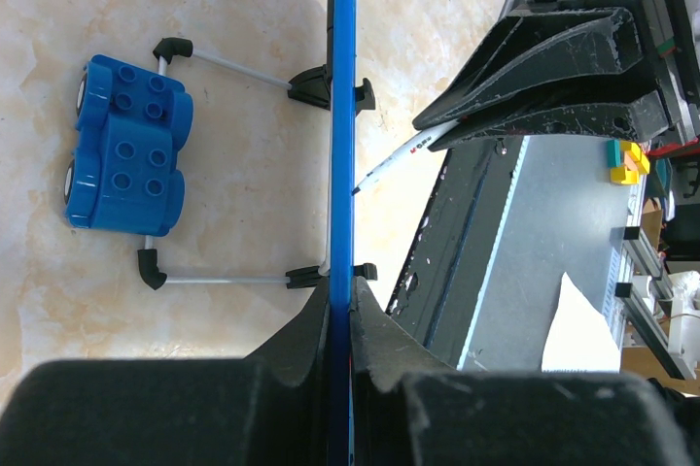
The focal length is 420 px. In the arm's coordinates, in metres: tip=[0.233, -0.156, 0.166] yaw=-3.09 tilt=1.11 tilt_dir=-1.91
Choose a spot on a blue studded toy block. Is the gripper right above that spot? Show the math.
Blue studded toy block: at (124, 180)
Spot straight below the gripper: (196, 283)
Offset right in the picture ≈ -0.052 m
Offset up in the picture ≈ 0.054 m
Picture right, in the arm's axes = (cos(yaw), sin(yaw)) = (cos(-3.09), sin(-3.09)) = (-0.999, -0.052)
Picture up, in the arm's axes = (-sin(yaw), cos(yaw)) = (0.052, -0.999)
Move = offset right × picture right + offset up × picture up = -0.052 × (-0.999, -0.052) + 0.054 × (0.052, -0.999) = (0.055, -0.051) m
Target = tip + move = (0.233, -0.156) + (0.055, -0.051) = (0.288, -0.207) m
Distance to move = √(0.055² + (-0.051)²) = 0.075 m
Lined up (within 0.02 m)? 0.075 ≥ 0.02, so no
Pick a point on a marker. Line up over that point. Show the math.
Marker: at (425, 138)
Spot straight below the gripper: (196, 283)
Offset right in the picture ≈ 0.098 m
Offset up in the picture ≈ 0.088 m
Picture right, in the arm's axes = (cos(yaw), sin(yaw)) = (cos(-3.09), sin(-3.09)) = (-0.999, -0.052)
Picture up, in the arm's axes = (-sin(yaw), cos(yaw)) = (0.052, -0.999)
Move = offset right × picture right + offset up × picture up = 0.098 × (-0.999, -0.052) + 0.088 × (0.052, -0.999) = (-0.093, -0.093) m
Target = tip + move = (0.233, -0.156) + (-0.093, -0.093) = (0.140, -0.249) m
Distance to move = √((-0.093)² + (-0.093)²) = 0.132 m
Already lined up (within 0.02 m)? 0.132 ≥ 0.02, so no
